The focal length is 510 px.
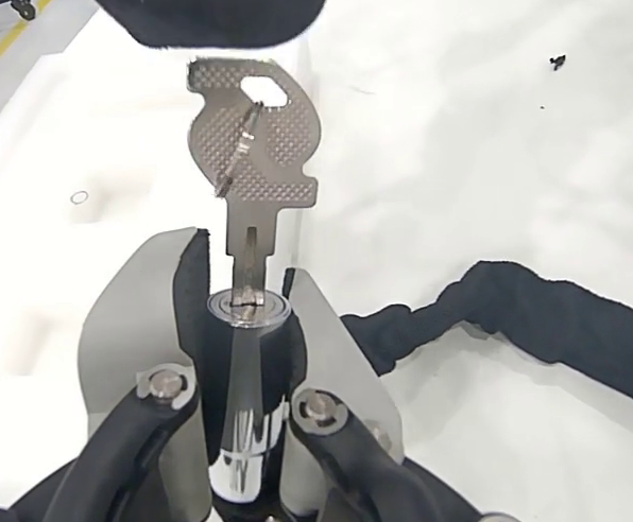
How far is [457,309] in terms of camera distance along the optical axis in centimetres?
22.4

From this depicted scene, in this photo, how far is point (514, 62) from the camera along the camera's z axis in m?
0.346

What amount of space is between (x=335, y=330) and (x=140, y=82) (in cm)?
29.8

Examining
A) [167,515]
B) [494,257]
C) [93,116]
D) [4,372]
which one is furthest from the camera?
[93,116]

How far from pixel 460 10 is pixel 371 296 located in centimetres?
26.4

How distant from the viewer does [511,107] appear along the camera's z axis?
0.318m

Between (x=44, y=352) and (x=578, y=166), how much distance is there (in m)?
0.289

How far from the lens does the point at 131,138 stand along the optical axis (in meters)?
0.304

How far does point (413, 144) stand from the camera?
0.311 m

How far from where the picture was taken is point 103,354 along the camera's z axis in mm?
87

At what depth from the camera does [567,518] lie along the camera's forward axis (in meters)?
0.179

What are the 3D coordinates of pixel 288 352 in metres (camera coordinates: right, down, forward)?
(-0.006, 0.019, 0.105)

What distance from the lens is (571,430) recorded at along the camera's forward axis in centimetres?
19.8

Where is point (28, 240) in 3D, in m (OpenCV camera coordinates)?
(-0.159, -0.012, 0.263)

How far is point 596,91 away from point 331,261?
191mm

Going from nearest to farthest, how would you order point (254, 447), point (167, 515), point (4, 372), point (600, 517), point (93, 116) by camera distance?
point (167, 515) < point (254, 447) < point (600, 517) < point (4, 372) < point (93, 116)

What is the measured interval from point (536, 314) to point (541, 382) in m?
0.027

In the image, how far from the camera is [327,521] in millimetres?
80

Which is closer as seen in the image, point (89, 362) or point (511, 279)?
point (89, 362)

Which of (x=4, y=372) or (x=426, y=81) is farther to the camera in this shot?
(x=426, y=81)

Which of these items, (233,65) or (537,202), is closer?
(233,65)

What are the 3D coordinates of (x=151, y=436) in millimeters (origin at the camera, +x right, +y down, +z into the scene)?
(-25, 27, 75)

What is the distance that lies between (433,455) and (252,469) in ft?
0.365
